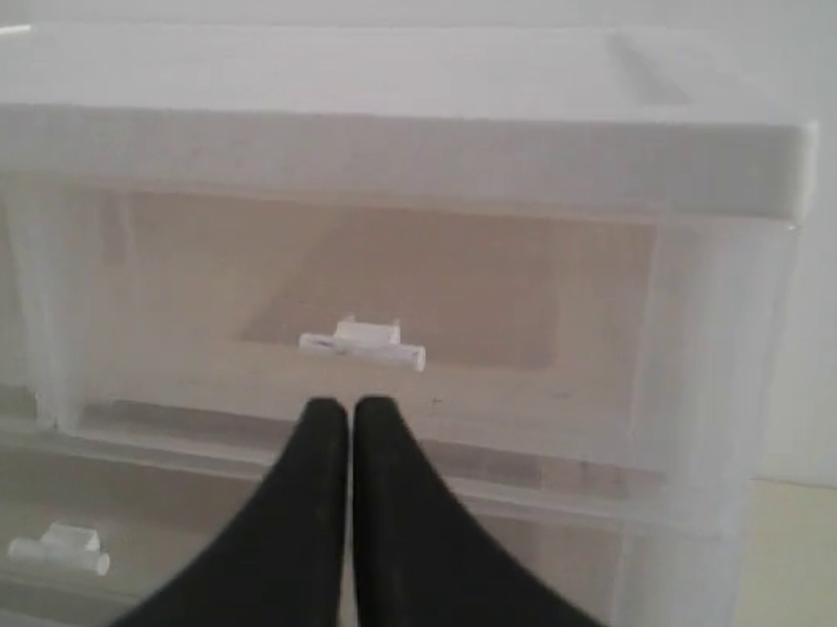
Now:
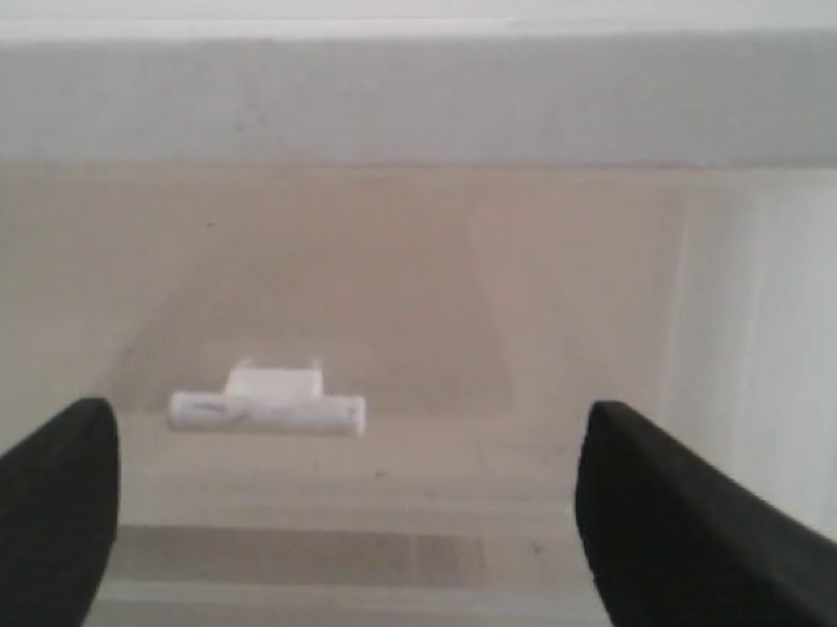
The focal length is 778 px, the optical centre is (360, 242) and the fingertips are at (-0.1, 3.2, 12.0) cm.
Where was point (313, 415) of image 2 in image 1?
[390, 355]
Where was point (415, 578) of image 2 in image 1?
[483, 476]
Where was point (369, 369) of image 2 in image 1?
[435, 329]
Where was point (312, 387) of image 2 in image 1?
[391, 337]
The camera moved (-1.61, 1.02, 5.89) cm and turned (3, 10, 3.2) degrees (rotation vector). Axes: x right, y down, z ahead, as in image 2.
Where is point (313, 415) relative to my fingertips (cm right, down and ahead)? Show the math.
Same point in image 1: (390, 355)
Lens distortion: small
Without the rotation = (390, 355) rotated by (-3, -10, -3.2) degrees = (261, 400)
Disparity in x = 261 − 313 = -52 px
Pixels from centre = 261 − 360 = -99 px
Depth = (focal length × move right − pixels from centre × move ahead) / disparity = (778 × (-1.61) − (-99) × 5.89) / (-52) = (-1252.58 − (-583.11)) / (-52) = -669.47 / (-52) = 12.9 cm
Right of the camera = (x − centre x) × depth / focal length = (313 − 360) × 12.9 / 778 = -0.8 cm
Down from the camera = (y − centre y) × depth / focal length = (415 − 242) × 12.9 / 778 = 2.9 cm
Offset = (right, down, depth) − fingertips = (-0.8, 2.9, 12.9) − (-0.1, 3.2, 12.0) = (-0.7, -0.3, 0.9) cm
Between the fingers? maybe
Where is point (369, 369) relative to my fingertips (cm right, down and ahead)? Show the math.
Same point in image 1: (435, 329)
Lens distortion: small
Without the rotation = (435, 329) rotated by (-3, -10, -3.2) degrees = (305, 370)
Disparity in x = 305 − 369 = -64 px
Pixels from centre = 305 − 360 = -55 px
Depth = (focal length × move right − pixels from centre × move ahead) / disparity = (778 × (-1.61) − (-55) × 5.89) / (-64) = (-1252.58 − (-323.95)) / (-64) = -928.63 / (-64) = 14.5 cm
Right of the camera = (x − centre x) × depth / focal length = (369 − 360) × 14.5 / 778 = 0.2 cm
Down from the camera = (y − centre y) × depth / focal length = (369 − 242) × 14.5 / 778 = 2.4 cm
Offset = (right, down, depth) − fingertips = (0.2, 2.4, 14.5) − (-0.1, 3.2, 12.0) = (0.3, -0.8, 2.5) cm
Between the fingers? no
